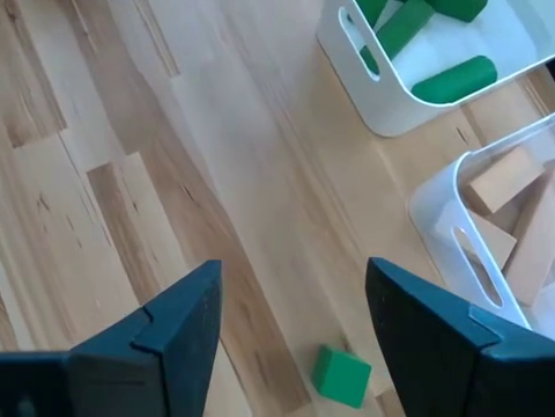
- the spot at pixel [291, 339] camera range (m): 0.28
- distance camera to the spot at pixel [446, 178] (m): 0.24
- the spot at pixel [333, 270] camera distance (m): 0.30
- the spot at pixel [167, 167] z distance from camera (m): 0.29
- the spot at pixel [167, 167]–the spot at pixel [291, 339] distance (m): 0.16
